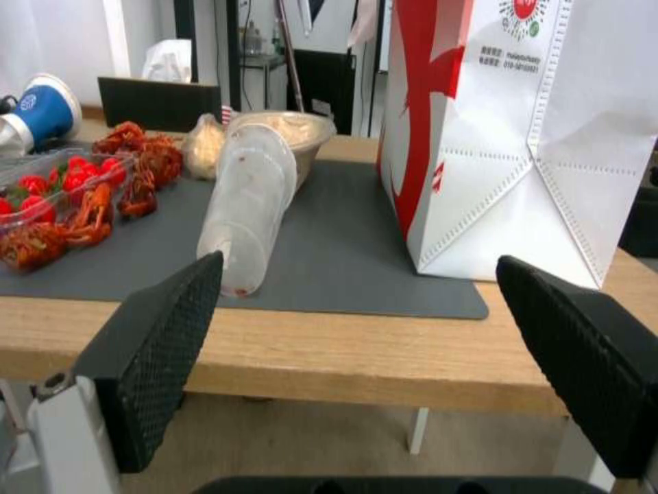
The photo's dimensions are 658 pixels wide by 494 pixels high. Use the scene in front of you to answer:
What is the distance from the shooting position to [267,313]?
0.28m

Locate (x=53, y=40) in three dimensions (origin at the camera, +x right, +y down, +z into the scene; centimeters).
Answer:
(-62.4, -34.8, 74.4)

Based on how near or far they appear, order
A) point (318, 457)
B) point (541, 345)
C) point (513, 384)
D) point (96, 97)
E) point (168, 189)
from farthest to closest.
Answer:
point (318, 457) > point (96, 97) > point (168, 189) > point (513, 384) > point (541, 345)

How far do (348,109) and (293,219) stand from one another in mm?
2442

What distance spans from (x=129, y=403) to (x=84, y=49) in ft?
3.03

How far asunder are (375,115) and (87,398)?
2904 millimetres

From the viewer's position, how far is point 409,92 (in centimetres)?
38.0

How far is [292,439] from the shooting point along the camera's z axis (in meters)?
1.10

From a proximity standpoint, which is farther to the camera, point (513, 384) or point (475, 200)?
point (475, 200)

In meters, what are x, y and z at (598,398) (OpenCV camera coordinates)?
(0.064, 0.027, 0.079)

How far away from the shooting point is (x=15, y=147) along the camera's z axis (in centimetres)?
51.8

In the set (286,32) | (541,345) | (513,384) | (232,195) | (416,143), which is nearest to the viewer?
(541,345)

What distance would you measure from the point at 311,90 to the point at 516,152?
260.7 centimetres

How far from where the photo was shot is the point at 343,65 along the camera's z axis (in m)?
2.60

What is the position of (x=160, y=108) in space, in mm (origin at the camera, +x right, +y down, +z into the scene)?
(-366, -223, 712)

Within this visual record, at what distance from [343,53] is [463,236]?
253.8cm

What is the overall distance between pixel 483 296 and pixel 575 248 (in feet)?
0.31

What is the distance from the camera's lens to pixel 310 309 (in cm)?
28.3

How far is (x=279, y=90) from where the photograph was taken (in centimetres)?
232.3

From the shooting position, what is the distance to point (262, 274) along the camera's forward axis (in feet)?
0.95

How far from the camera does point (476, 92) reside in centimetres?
28.5

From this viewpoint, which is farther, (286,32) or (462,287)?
(286,32)

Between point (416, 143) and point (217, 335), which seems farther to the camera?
point (416, 143)
